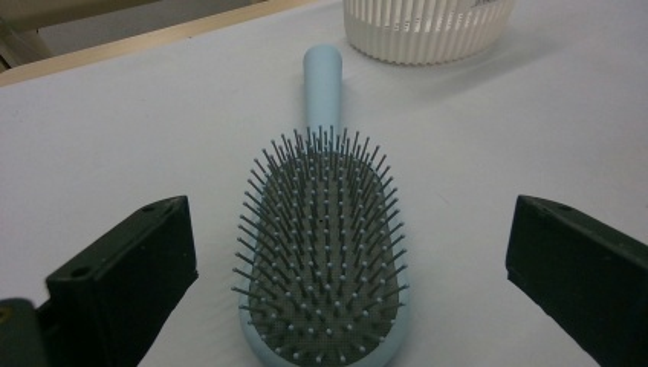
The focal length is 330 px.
1. I want to know how far the spot at pixel (90, 68) is from the camera. I need it in mm.
The spot at pixel (90, 68) sits about 307 mm away.
2. From the camera, how far is the spot at pixel (118, 153)? I need it in mm.
Estimated at 222 mm.
3. From the viewpoint of this shot, is the spot at pixel (60, 184) under 90 mm away?
no
